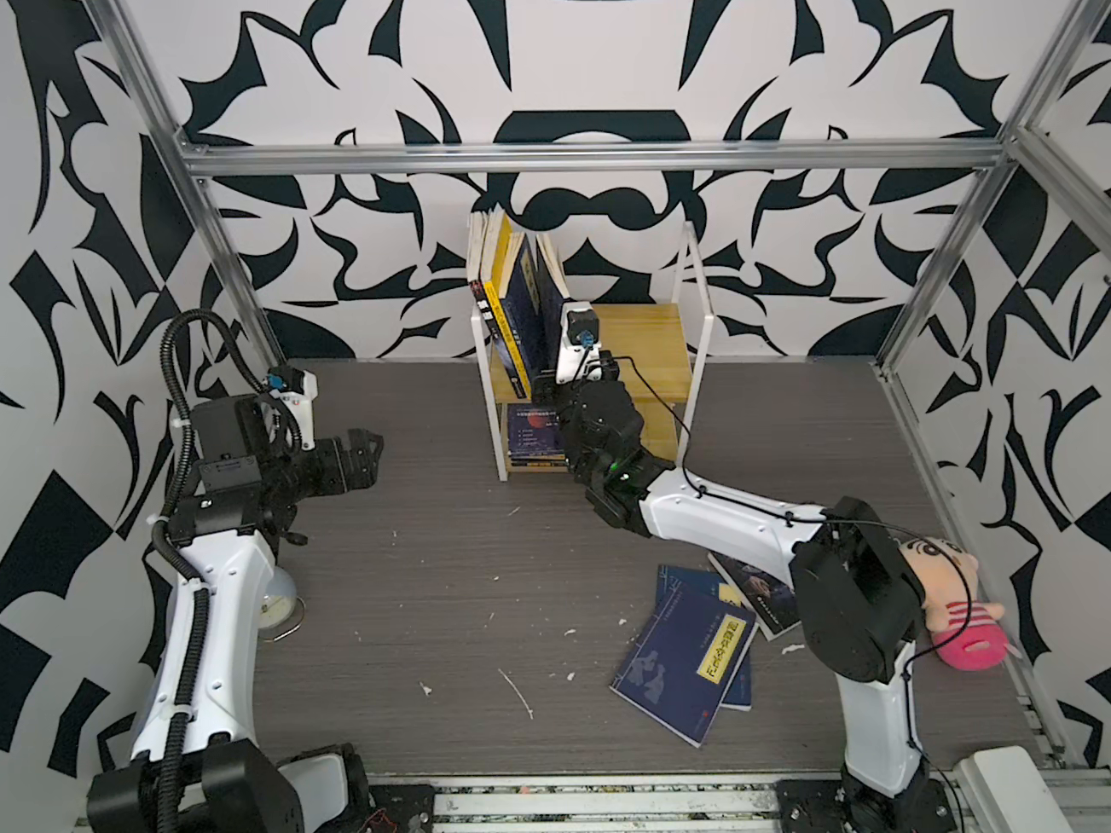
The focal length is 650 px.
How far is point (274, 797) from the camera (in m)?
0.429
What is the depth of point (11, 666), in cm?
70.1
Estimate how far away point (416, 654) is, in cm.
88.6
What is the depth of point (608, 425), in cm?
64.4
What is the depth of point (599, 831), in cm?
74.7
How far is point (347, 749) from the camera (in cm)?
68.6
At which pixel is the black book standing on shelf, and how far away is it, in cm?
(483, 303), 77.4 cm
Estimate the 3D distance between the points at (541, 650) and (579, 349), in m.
0.438
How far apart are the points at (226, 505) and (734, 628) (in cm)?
64.4
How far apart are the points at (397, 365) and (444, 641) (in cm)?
56.9
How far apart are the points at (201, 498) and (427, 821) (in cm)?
46.4
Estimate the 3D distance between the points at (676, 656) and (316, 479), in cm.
51.5
